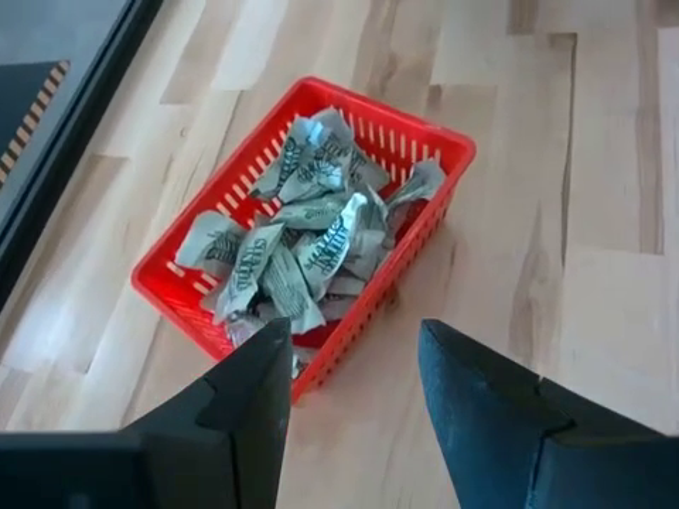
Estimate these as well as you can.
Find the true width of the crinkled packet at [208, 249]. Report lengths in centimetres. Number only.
2.9
